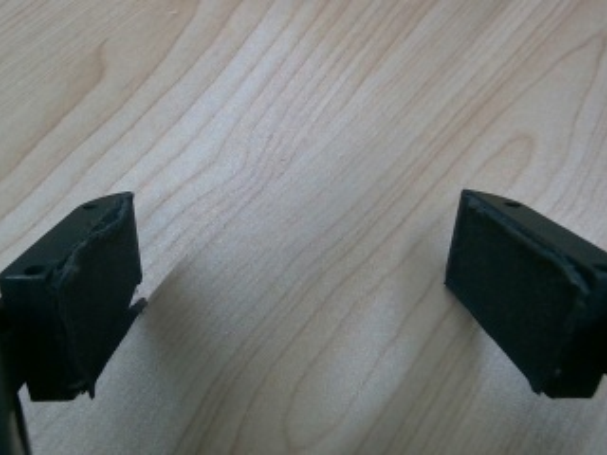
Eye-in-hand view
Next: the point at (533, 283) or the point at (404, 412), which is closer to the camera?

the point at (533, 283)

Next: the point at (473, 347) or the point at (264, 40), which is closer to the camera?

the point at (473, 347)

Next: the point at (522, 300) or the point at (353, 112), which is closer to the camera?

the point at (522, 300)

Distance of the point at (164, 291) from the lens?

10.3 centimeters from the camera.

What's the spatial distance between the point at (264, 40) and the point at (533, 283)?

My estimate is 11.3 centimeters.

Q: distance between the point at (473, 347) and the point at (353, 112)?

Roughly 7.2 centimeters.

